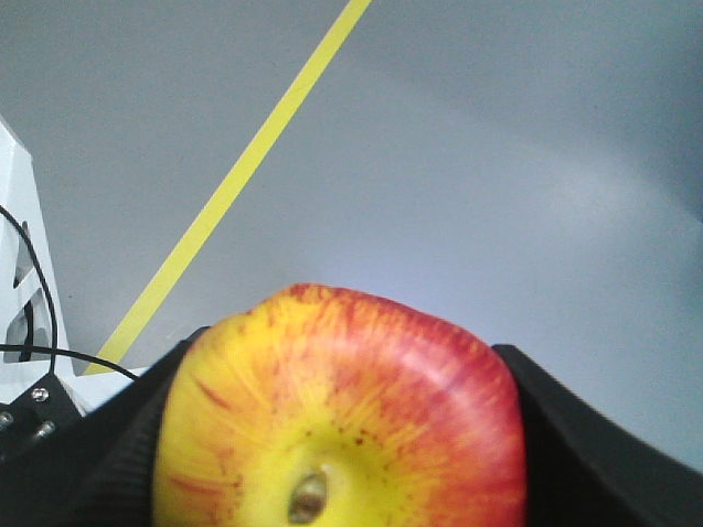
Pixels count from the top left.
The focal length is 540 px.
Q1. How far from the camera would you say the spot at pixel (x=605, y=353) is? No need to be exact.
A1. ~4 ft

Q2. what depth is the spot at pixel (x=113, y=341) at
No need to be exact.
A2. ~4 ft

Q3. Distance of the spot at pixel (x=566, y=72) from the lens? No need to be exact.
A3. ~5 ft

